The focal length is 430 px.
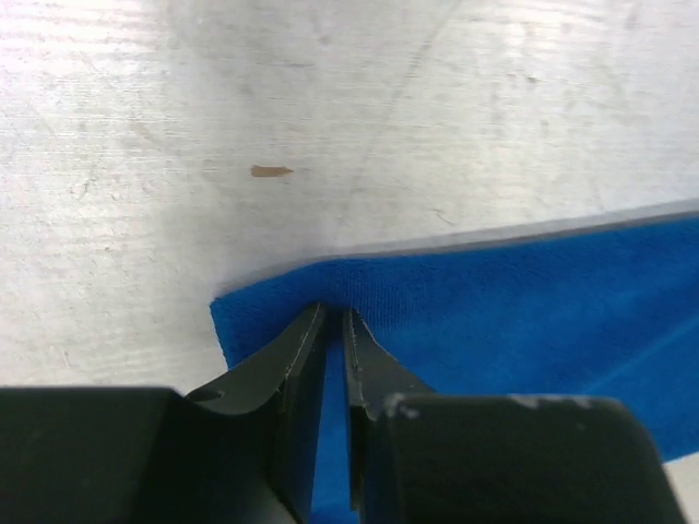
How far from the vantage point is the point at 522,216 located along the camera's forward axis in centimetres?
16.5

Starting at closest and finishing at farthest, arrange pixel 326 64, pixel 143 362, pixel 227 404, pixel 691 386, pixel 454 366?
pixel 227 404, pixel 326 64, pixel 143 362, pixel 454 366, pixel 691 386

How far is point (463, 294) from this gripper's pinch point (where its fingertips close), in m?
0.05

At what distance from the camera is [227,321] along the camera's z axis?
0.15 meters

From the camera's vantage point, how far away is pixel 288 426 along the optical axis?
0.08 m

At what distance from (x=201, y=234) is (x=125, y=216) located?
2.3 centimetres

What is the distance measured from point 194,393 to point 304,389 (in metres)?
0.03

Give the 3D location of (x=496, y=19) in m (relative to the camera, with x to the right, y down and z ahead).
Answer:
(0.046, -0.076, 0.130)

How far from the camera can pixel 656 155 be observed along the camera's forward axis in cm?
16.8

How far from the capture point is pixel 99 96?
0.371 ft

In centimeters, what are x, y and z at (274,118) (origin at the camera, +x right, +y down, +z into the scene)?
(-2.1, -4.4, 12.7)

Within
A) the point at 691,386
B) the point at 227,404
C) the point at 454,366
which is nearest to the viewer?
the point at 227,404

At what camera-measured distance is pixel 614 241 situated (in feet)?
0.56

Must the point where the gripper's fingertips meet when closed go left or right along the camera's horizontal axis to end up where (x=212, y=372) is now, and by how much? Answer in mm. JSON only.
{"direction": "left", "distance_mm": 46}

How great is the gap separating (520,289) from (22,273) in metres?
0.17

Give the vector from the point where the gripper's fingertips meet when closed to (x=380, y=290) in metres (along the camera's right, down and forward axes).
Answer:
(0.017, -0.008, 0.006)

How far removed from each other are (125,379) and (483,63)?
16.3 centimetres

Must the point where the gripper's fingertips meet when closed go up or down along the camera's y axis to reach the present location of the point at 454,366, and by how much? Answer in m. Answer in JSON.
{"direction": "down", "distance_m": 0.024}

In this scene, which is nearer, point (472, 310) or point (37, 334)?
point (37, 334)

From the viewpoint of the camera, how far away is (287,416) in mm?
77

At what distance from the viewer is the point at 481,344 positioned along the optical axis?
0.17 metres

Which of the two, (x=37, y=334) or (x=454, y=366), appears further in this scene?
(x=454, y=366)

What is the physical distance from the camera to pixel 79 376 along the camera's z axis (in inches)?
5.82

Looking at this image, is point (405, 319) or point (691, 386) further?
point (691, 386)

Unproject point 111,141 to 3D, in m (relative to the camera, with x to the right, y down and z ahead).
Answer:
(-0.066, -0.035, 0.119)

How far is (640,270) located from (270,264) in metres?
0.15

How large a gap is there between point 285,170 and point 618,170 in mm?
130
